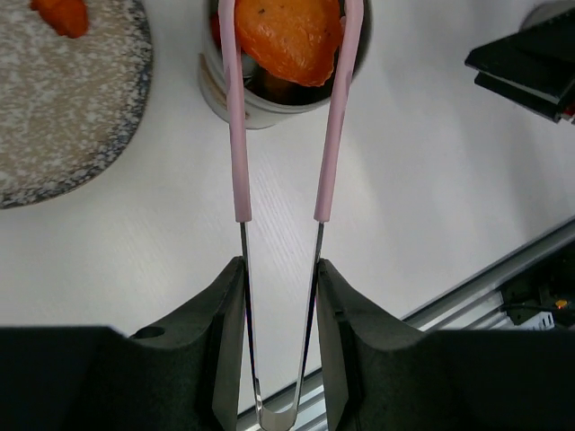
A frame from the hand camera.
<question>Quick one: depth of the spot at (429, 283)? Use metres.</question>
<answer>Approx. 0.456 m.</answer>
<question>the spot at (35, 86) further from lens than the spot at (232, 85)</question>
<answer>Yes.</answer>
<question>Depth of the spot at (150, 220) from the viewer? Use metres.</question>
<answer>Approx. 0.350 m.</answer>
<question>Estimate the distance from the camera to the spot at (128, 193). Use metres.</question>
<answer>Approx. 0.340 m.</answer>
